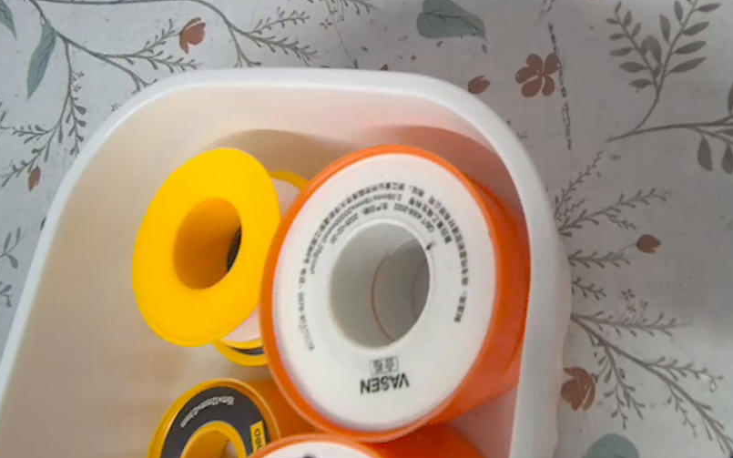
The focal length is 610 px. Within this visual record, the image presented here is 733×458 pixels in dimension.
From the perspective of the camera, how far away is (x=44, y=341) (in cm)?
23.1

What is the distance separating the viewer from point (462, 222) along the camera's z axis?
16.2 cm

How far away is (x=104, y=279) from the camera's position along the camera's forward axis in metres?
0.241

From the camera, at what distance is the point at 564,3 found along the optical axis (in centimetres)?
21.0

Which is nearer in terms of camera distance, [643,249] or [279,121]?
[643,249]

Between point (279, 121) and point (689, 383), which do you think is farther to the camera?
point (279, 121)

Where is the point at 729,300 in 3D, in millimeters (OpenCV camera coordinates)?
(108, 21, 166)

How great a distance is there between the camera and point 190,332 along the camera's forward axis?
8.39 inches

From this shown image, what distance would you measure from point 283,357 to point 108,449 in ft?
0.348

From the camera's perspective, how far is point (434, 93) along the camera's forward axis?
0.514 ft

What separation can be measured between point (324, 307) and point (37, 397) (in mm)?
110

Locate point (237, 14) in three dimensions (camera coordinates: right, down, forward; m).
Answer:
(-0.056, -0.094, 0.296)

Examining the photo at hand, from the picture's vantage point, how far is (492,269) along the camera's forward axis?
0.509ft

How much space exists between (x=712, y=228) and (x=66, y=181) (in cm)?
20.6

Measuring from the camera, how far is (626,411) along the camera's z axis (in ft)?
0.585

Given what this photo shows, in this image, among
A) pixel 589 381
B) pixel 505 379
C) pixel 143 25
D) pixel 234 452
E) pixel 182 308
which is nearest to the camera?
pixel 505 379

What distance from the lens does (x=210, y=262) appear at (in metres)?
0.230

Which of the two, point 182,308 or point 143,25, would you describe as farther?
point 143,25

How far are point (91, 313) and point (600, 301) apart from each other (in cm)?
17.2

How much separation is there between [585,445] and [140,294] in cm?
14.9

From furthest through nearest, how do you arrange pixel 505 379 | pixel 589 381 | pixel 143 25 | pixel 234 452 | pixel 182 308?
pixel 143 25 > pixel 234 452 > pixel 182 308 > pixel 589 381 > pixel 505 379

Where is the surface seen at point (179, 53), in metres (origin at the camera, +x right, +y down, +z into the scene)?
(-0.083, -0.079, 0.311)

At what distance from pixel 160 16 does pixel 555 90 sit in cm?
20.7
